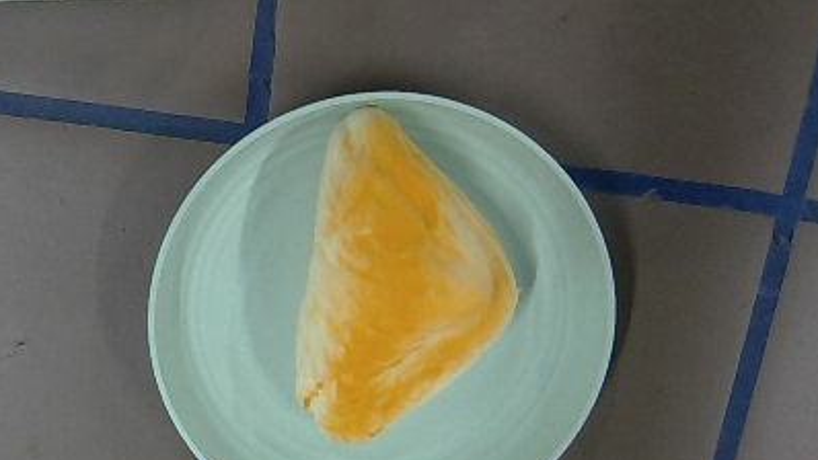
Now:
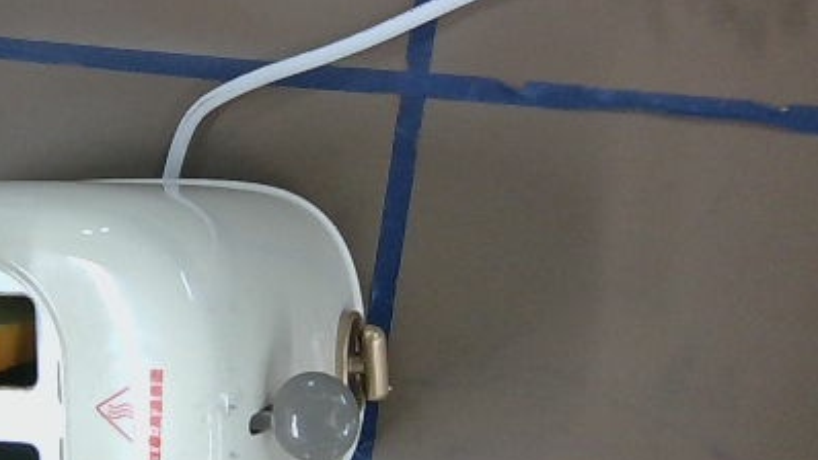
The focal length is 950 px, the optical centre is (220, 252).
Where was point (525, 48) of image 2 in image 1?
out of view
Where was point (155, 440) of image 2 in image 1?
out of view
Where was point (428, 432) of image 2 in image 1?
out of view
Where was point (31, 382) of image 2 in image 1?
out of view
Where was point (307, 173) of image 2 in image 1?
out of view
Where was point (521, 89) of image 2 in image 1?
out of view
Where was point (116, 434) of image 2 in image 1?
out of view
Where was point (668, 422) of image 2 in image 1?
out of view
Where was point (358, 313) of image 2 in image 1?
out of view
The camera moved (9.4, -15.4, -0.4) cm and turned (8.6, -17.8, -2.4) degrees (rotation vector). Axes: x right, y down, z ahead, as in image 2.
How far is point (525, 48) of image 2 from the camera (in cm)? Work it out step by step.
Same point in image 1: out of view, so can't triangulate
Depth ≈ 36.2 cm
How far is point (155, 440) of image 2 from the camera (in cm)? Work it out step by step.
Same point in image 1: out of view, so can't triangulate
Depth ≈ 24.5 cm
